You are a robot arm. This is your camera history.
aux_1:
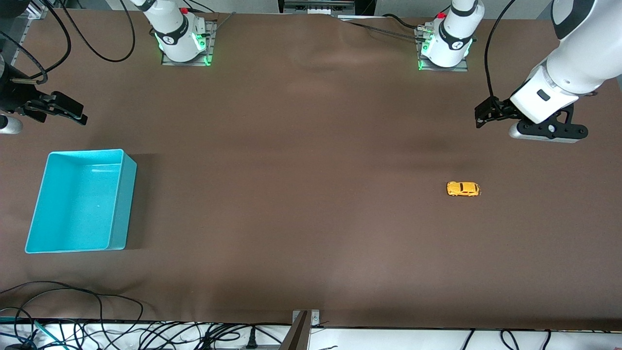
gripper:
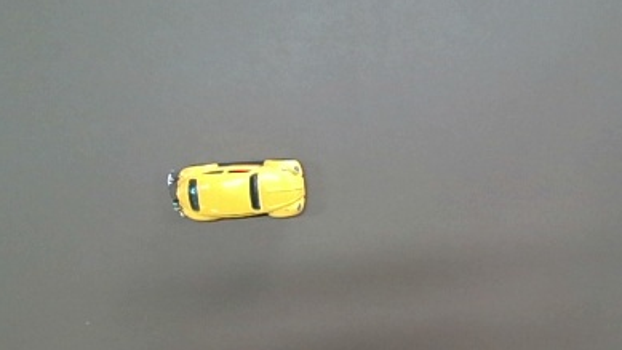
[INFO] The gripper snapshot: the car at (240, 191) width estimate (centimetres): 4.5
